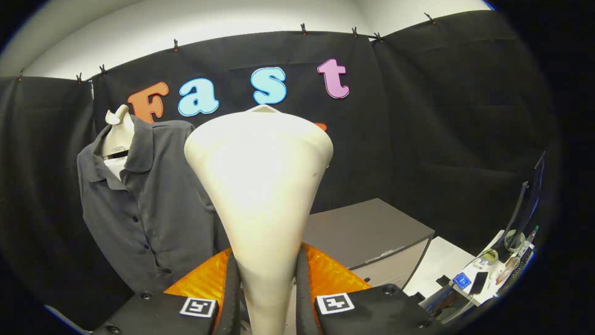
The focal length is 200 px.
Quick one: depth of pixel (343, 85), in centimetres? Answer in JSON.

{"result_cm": 116.6}

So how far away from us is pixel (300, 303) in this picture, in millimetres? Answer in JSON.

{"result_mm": 72}

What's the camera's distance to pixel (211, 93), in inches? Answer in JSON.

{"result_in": 38.4}

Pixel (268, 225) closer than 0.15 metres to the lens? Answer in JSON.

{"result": true}

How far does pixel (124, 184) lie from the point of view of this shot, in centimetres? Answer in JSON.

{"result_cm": 34.7}

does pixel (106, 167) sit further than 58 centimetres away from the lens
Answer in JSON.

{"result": false}

